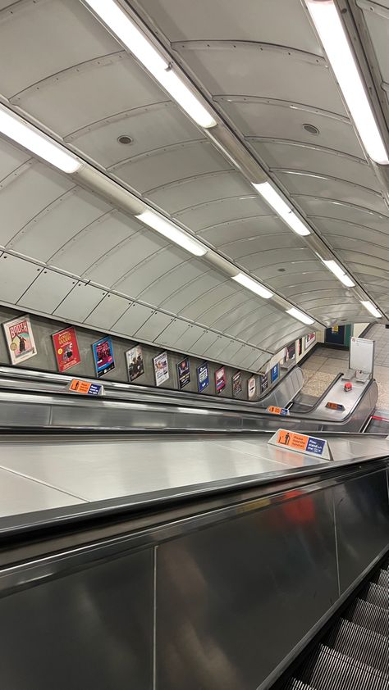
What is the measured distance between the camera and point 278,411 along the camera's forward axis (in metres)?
16.0

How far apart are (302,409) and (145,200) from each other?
1567 cm

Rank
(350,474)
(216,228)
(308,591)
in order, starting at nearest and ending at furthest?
(308,591)
(350,474)
(216,228)

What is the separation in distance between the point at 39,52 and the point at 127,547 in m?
4.52

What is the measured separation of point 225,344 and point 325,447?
1206cm

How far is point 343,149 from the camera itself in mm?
5574

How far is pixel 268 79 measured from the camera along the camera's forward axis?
4688mm

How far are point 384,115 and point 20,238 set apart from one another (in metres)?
5.24

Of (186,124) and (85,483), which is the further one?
(186,124)

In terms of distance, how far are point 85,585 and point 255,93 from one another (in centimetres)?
479

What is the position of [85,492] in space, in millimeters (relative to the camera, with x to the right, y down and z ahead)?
(-436, 591, 2037)

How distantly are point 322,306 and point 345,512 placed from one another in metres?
13.3

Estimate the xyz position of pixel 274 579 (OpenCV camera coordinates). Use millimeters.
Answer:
(406, 1192, 2574)

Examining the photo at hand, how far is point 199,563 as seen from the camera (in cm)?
204

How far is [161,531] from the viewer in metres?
1.84

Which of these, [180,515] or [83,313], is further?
[83,313]

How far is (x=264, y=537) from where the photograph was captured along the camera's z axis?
8.37 feet

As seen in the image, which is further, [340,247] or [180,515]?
[340,247]

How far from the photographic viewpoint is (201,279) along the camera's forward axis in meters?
11.6

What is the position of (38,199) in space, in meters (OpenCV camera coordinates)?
(-2.12, -1.98, 6.92)

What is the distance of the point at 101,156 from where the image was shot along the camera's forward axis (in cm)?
638

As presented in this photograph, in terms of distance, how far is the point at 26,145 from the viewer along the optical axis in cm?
554

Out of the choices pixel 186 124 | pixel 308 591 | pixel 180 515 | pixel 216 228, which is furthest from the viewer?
pixel 216 228
